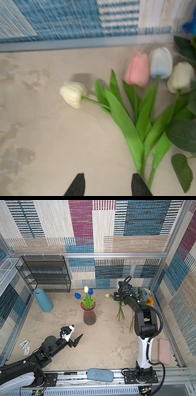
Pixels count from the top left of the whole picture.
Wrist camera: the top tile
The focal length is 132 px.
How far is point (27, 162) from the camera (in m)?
0.211
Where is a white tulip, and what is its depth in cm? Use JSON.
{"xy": [73, 93], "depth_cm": 19.3}
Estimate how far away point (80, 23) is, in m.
0.249
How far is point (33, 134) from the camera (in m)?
0.221
